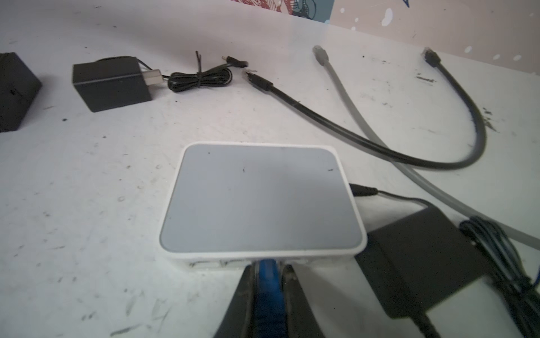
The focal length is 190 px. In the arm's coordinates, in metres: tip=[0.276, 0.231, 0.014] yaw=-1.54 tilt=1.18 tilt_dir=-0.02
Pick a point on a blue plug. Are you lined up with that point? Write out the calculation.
Blue plug: at (267, 289)
Going straight down, the gripper lands at: (266, 274)
Gap right in the image ≈ -0.001 m
Gap up in the image ≈ -0.008 m
Image right, in the arm's axes = (cos(yaw), sin(yaw)) = (cos(-1.54), sin(-1.54)) = (0.031, -1.000)
Image up, in the arm's axes = (-sin(yaw), cos(yaw)) = (1.000, 0.031)
Move = gap right × image right + gap up × image up = -0.001 × (0.031, -1.000) + (-0.008) × (1.000, 0.031) = (-0.008, 0.001) m
Goal = tip + move = (0.276, 0.231) + (-0.008, 0.001) = (0.268, 0.232) m
Distance to move = √((-0.008)² + 0.001²) = 0.008 m
Lined up (within 0.02 m)? 0.008 < 0.02, so yes
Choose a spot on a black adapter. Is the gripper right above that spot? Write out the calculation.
Black adapter: at (423, 257)
Going straight down, the gripper lands at: (266, 274)
Gap right in the image ≈ 0.073 m
Gap up in the image ≈ 0.005 m
Image right, in the arm's axes = (cos(yaw), sin(yaw)) = (cos(-1.54), sin(-1.54)) = (0.031, -1.000)
Image up, in the arm's axes = (-sin(yaw), cos(yaw)) = (1.000, 0.031)
Move = gap right × image right + gap up × image up = 0.073 × (0.031, -1.000) + 0.005 × (1.000, 0.031) = (0.007, -0.073) m
Goal = tip + move = (0.276, 0.231) + (0.007, -0.073) = (0.283, 0.158) m
Distance to move = √(0.007² + (-0.073)²) = 0.073 m
Lined up (within 0.02 m)? 0.073 ≥ 0.02, so no
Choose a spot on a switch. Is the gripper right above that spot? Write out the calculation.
Switch: at (260, 198)
Going straight down, the gripper lands at: (266, 274)
Gap right in the image ≈ -0.005 m
Gap up in the image ≈ 0.032 m
Image right, in the arm's axes = (cos(yaw), sin(yaw)) = (cos(-1.54), sin(-1.54)) = (0.031, -1.000)
Image up, in the arm's axes = (-sin(yaw), cos(yaw)) = (1.000, 0.031)
Move = gap right × image right + gap up × image up = -0.005 × (0.031, -1.000) + 0.032 × (1.000, 0.031) = (0.032, 0.006) m
Goal = tip + move = (0.276, 0.231) + (0.032, 0.006) = (0.308, 0.237) m
Distance to move = √(0.032² + 0.006²) = 0.033 m
Lined up (within 0.02 m)? 0.033 ≥ 0.02, so no
